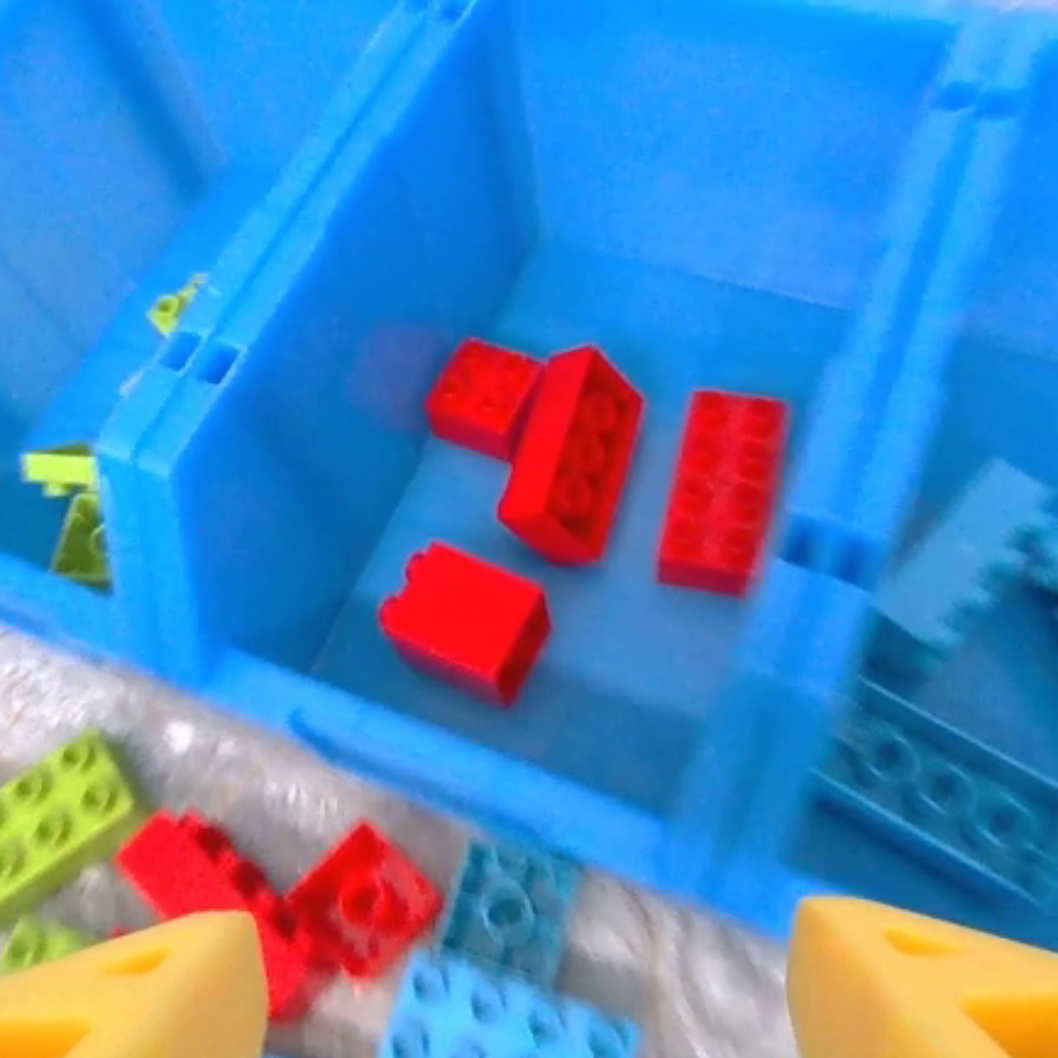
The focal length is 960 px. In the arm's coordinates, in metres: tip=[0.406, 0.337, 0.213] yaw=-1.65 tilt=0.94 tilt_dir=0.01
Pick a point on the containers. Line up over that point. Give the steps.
Containers: pixel (489, 770)
Spot straight below the gripper: (606, 1039)
Offset right in the picture ≈ -0.024 m
Offset up in the picture ≈ 0.060 m
Picture right, in the arm's axes = (cos(yaw), sin(yaw)) = (cos(-1.65), sin(-1.65)) = (-0.079, -0.997)
Picture up, in the arm's axes = (-sin(yaw), cos(yaw)) = (0.997, -0.079)
Move = offset right × picture right + offset up × picture up = -0.024 × (-0.079, -0.997) + 0.060 × (0.997, -0.079) = (0.062, 0.019) m
New position = tip + move = (0.406, 0.337) + (0.062, 0.019) = (0.468, 0.356) m
Distance to move = √(0.062² + 0.019²) = 0.065 m
Already lined up (within 0.02 m)? 0.065 ≥ 0.02, so no
